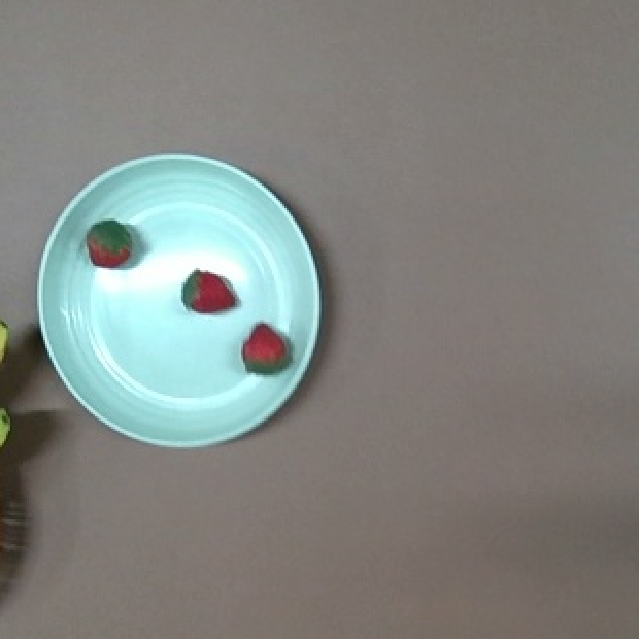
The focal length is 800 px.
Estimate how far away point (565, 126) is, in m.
0.527
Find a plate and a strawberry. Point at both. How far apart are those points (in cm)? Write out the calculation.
Plate: pixel (149, 365), depth: about 57.4 cm
Strawberry: pixel (205, 293), depth: about 54.7 cm
Difference across the image: about 6.5 cm
Depth difference = 57.4 - 54.7 = 2.7 cm
Distance = sqrt(difference across the image^2 + depth difference^2) = sqrt(6.5^2 + 2.7^2) = 7.0 cm
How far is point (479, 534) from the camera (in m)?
0.576
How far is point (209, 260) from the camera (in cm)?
55.9
